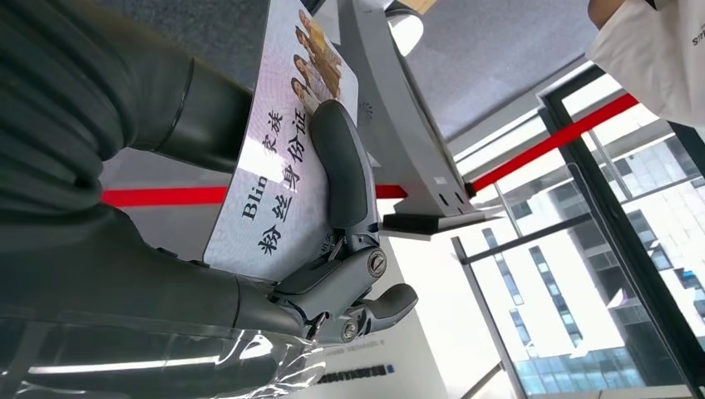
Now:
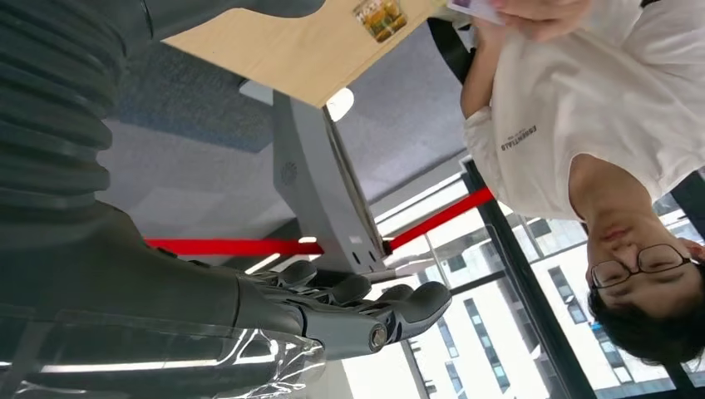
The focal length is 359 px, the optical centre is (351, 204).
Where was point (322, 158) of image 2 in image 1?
[398, 95]
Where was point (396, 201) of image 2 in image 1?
[464, 145]
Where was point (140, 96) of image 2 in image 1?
[205, 47]
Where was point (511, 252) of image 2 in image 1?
[598, 192]
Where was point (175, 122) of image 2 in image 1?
[240, 73]
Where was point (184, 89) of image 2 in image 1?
[247, 34]
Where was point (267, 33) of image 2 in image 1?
out of view
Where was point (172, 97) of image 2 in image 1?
[236, 45]
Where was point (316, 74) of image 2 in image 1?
out of view
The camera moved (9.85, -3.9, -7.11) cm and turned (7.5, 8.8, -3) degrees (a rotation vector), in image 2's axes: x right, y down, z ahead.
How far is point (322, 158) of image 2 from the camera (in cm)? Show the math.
Match in image 1: (398, 95)
Lens distortion: small
Corrected for the turn = (398, 95) rotated by (-7.5, -8.8, 3) degrees = (346, 147)
Disparity in x = 346 - 322 = 24 px
Pixels from centre = 346 - 351 = -5 px
Depth = (focal length × move right - pixels from centre × move ahead) / disparity = (359 × 9.85 - (-5) × (-7.11)) / 24 = (3536.15 - 35.55) / 24 = 3500.6 / 24 = 145.9 cm
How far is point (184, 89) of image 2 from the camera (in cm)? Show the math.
Match in image 1: (247, 34)
Lens distortion: small
Corrected for the turn = (247, 34) rotated by (-7.5, -8.8, 3) degrees = (200, 74)
Disparity in x = 200 - 184 = 16 px
Pixels from centre = 200 - 351 = -151 px
Depth = (focal length × move right - pixels from centre × move ahead) / disparity = (359 × 9.85 - (-151) × (-7.11)) / 16 = (3536.15 - 1073.61) / 16 = 2462.54 / 16 = 153.9 cm
